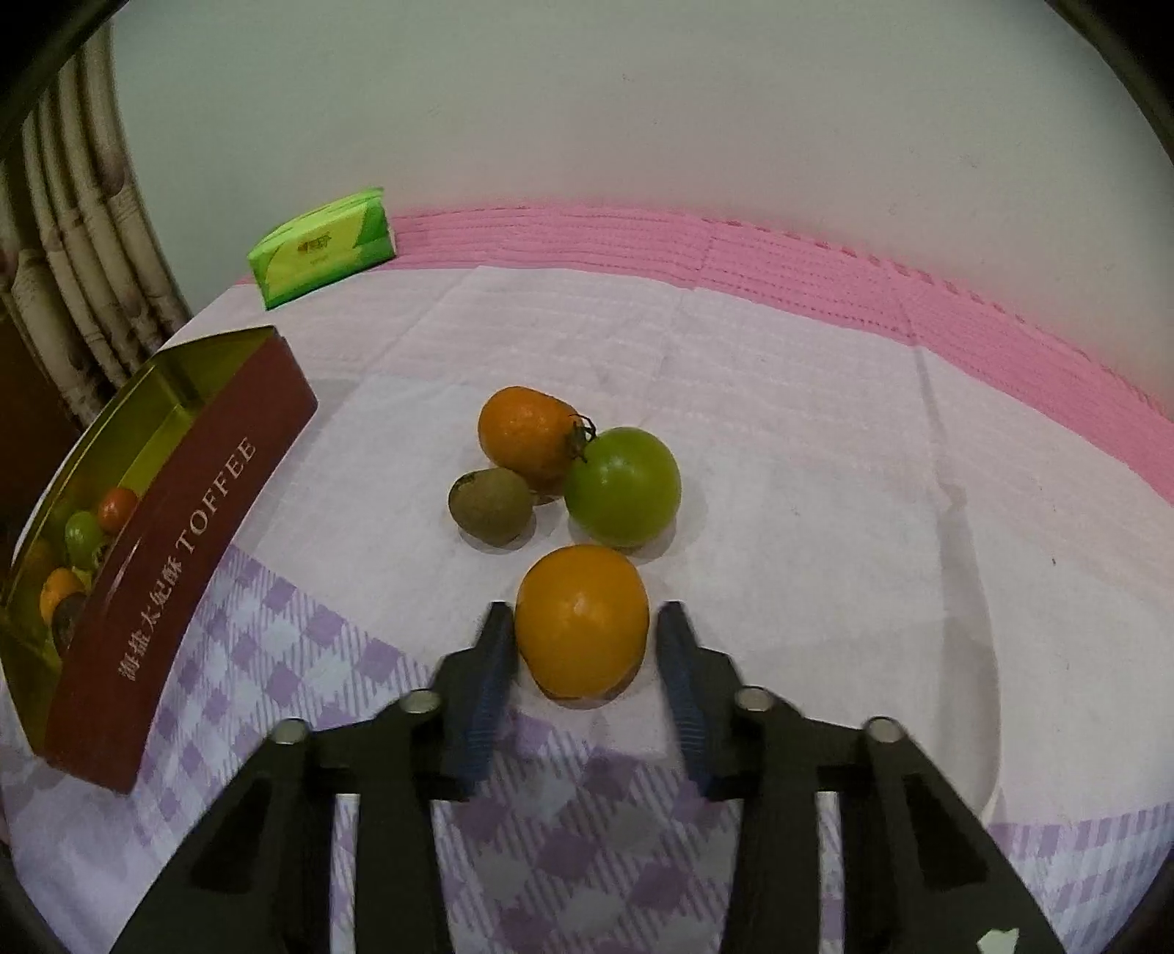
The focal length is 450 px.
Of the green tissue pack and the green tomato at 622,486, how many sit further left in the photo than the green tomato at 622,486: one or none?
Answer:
One
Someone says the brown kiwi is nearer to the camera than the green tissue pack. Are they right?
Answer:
Yes
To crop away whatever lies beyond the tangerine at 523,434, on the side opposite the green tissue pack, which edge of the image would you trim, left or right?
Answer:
Right
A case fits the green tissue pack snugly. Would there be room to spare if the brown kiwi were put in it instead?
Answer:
Yes
